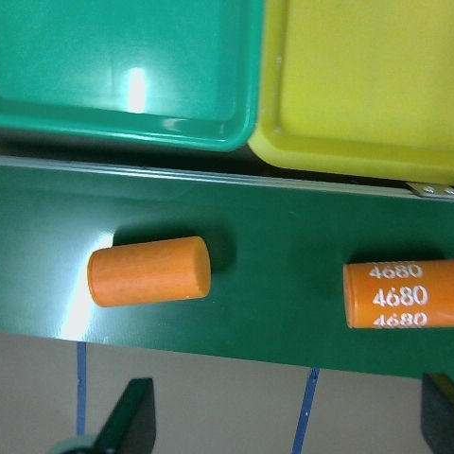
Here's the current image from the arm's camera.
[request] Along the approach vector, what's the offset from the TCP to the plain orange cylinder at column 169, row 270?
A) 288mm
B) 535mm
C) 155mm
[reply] C) 155mm
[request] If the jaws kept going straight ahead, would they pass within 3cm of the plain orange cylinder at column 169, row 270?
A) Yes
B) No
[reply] B) No
